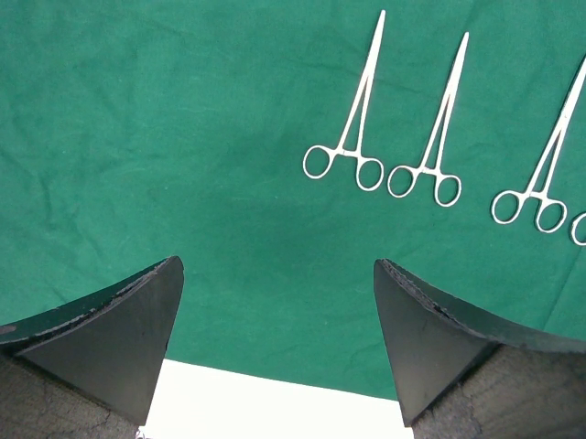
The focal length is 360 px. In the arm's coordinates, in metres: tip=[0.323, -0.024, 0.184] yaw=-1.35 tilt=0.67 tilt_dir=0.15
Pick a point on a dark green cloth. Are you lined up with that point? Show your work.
Dark green cloth: at (161, 123)
Going straight down, the gripper lands at: (277, 201)
Error right in the picture: about -0.094 m
Error up in the picture: about 0.064 m
Picture right, in the arm's axes = (cos(yaw), sin(yaw)) = (cos(-1.35), sin(-1.35)) = (0.219, -0.976)
Picture up, in the arm's axes = (-sin(yaw), cos(yaw)) = (0.976, 0.219)
Move = error right * picture right + error up * picture up = -0.094 * (0.219, -0.976) + 0.064 * (0.976, 0.219) = (0.042, 0.106) m
New position = tip + move = (0.323, -0.024) + (0.042, 0.106) = (0.365, 0.082) m
Distance to move = sqrt(0.042^2 + 0.106^2) = 0.114 m
Lined up (within 0.02 m)? 0.114 >= 0.02, so no
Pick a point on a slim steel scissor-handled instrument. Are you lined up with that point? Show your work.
Slim steel scissor-handled instrument: at (556, 139)
Going straight down, the gripper lands at: (277, 201)
Error right in the picture: about 0.241 m
Error up in the picture: about 0.055 m
Picture right, in the arm's axes = (cos(yaw), sin(yaw)) = (cos(-1.35), sin(-1.35)) = (0.219, -0.976)
Picture up, in the arm's axes = (-sin(yaw), cos(yaw)) = (0.976, 0.219)
Move = error right * picture right + error up * picture up = 0.241 * (0.219, -0.976) + 0.055 * (0.976, 0.219) = (0.106, -0.223) m
New position = tip + move = (0.323, -0.024) + (0.106, -0.223) = (0.429, -0.247) m
Distance to move = sqrt(0.106^2 + (-0.223)^2) = 0.247 m
Lined up (within 0.02 m)? 0.247 >= 0.02, so no
